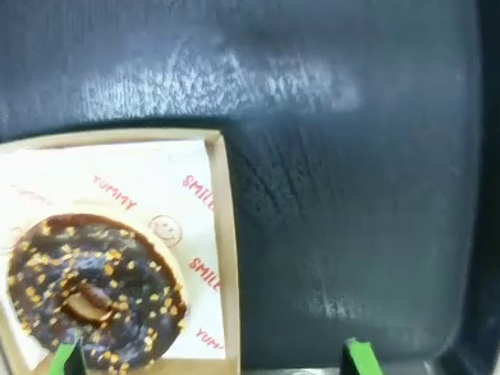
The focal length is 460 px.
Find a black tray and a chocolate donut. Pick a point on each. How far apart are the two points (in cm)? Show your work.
Black tray: pixel (349, 42), depth ≈ 19.6 cm
Chocolate donut: pixel (93, 279), depth ≈ 21.4 cm
Gap in the image plane ≈ 16.2 cm
Depth gap = 21.4 − 19.6 = 1.8 cm
Straight-line distance = √(gap in the image plane² + depth gap²) = √(16.2² + 1.8²) = 16.3 cm
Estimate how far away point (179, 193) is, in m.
0.204
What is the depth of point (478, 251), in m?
0.218
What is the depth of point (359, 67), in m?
0.199
